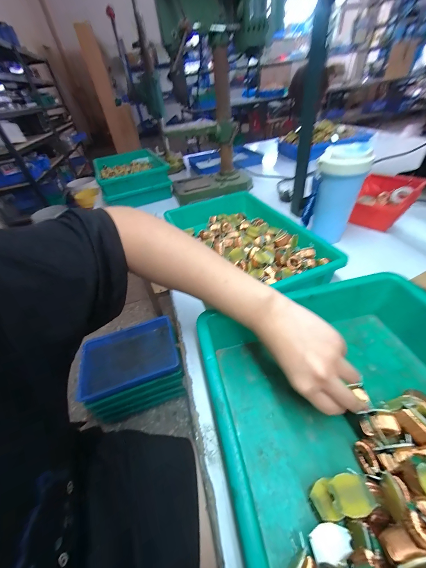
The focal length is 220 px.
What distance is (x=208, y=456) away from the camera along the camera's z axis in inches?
9.39

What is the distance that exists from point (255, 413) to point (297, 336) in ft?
0.385

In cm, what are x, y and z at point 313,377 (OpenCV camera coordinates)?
(9.0, 8.4, 19.7)

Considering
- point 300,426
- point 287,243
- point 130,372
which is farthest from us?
point 130,372

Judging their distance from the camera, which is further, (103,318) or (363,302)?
(363,302)

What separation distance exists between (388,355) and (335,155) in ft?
1.136

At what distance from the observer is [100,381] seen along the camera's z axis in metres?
0.893

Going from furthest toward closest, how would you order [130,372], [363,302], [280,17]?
[130,372], [280,17], [363,302]

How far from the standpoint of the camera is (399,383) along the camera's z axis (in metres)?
0.270

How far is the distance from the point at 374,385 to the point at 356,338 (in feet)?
0.224

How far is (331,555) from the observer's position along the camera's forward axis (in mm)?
166

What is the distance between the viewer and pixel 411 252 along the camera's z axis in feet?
1.472

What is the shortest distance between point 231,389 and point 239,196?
0.508m

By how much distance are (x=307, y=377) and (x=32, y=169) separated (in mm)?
2839

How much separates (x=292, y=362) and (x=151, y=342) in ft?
2.756

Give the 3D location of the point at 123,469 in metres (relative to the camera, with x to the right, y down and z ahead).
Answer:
(-0.139, 0.288, 0.344)

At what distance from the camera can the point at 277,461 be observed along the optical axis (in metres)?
0.227

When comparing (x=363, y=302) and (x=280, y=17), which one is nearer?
(x=363, y=302)

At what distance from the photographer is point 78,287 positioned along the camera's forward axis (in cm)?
21.7

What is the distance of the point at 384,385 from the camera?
270mm

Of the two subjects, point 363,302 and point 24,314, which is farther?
point 363,302

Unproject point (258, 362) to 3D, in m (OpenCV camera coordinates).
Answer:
(0.063, 0.109, 0.307)

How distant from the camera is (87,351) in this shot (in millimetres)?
933
